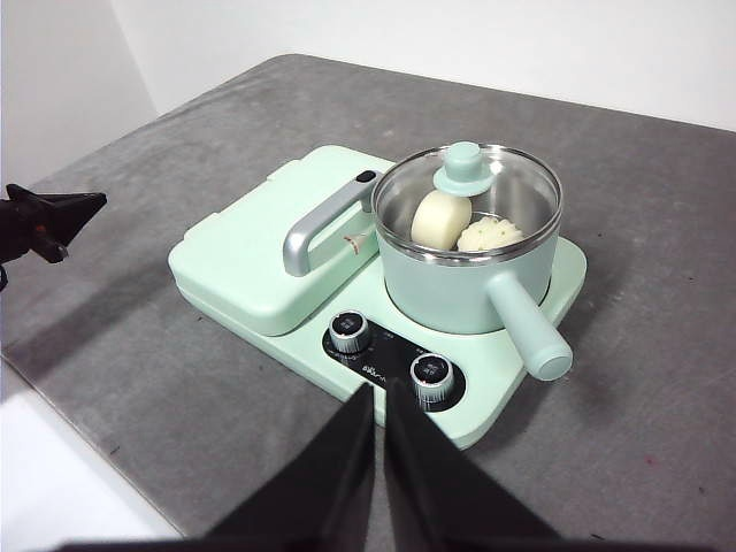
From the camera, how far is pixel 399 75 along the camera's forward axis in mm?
971

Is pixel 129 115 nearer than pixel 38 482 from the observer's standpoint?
No

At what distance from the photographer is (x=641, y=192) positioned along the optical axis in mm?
633

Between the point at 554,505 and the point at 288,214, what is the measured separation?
14.07 inches

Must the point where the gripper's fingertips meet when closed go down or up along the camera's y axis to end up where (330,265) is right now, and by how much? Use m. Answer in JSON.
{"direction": "up", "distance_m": 0.038}

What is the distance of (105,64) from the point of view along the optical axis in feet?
4.721

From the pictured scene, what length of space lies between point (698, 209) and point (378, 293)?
15.48 inches

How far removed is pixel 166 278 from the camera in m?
0.624

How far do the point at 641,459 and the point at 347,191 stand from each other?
0.334 metres

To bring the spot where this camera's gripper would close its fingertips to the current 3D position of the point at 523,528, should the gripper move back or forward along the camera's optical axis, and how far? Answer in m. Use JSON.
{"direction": "back", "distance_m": 0.056}

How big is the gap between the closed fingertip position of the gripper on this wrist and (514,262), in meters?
0.289

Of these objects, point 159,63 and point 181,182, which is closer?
point 181,182

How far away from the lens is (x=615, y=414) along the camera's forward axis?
431 mm

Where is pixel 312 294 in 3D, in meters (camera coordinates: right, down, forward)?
(-0.059, 0.019, 0.469)

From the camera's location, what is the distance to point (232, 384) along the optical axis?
499mm

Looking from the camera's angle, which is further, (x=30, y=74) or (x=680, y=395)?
(x=30, y=74)

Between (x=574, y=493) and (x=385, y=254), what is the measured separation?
0.234m

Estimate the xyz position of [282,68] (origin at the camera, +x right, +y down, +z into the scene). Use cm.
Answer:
(-19.4, -42.2, 106.5)

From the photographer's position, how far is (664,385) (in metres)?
0.444

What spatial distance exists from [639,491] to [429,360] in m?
0.180

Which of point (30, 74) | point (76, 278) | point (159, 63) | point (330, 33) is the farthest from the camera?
point (159, 63)

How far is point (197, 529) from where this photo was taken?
40.4 cm

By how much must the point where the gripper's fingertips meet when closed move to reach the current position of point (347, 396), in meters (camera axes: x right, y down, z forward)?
(-0.025, 0.069, 0.297)

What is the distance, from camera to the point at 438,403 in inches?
15.52

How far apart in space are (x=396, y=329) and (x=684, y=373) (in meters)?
0.252

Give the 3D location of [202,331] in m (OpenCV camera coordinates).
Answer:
(-0.186, 0.061, 0.554)

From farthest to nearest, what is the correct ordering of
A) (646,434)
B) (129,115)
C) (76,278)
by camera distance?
(129,115) > (76,278) > (646,434)
